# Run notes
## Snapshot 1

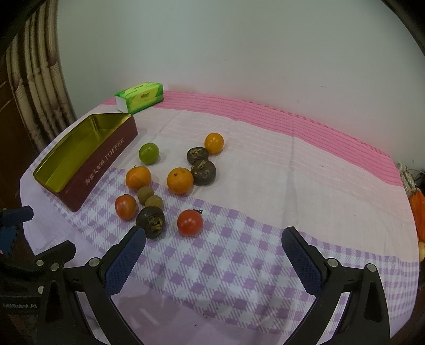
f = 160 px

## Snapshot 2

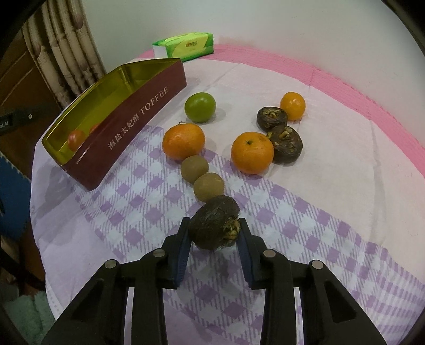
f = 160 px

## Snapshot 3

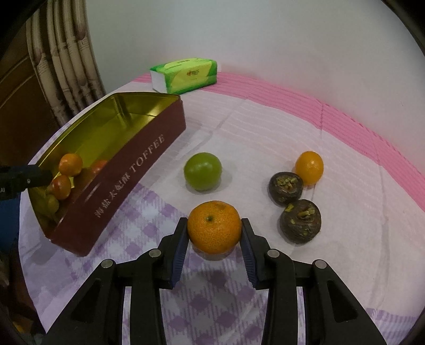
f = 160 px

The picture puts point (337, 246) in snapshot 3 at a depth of 12.2 centimetres.
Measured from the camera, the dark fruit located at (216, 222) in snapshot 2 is 9.7 centimetres away.
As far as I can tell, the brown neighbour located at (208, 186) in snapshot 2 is 12.7 centimetres from the camera.
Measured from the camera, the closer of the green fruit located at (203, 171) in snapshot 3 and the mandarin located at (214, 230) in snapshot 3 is the mandarin.
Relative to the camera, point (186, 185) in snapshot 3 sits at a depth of 17.2 centimetres.
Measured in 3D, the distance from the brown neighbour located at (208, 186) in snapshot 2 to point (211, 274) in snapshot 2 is 6.9 centimetres.
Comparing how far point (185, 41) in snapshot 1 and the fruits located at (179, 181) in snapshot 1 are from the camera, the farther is point (185, 41) in snapshot 1.
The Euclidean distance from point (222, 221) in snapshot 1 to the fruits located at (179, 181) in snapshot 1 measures 7.8 centimetres.
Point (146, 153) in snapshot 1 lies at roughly 25.9 centimetres from the camera.
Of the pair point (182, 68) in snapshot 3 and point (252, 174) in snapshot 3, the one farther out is point (182, 68) in snapshot 3.
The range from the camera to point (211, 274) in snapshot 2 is 11.1 centimetres.
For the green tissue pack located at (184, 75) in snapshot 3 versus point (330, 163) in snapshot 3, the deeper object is the green tissue pack located at (184, 75) in snapshot 3.
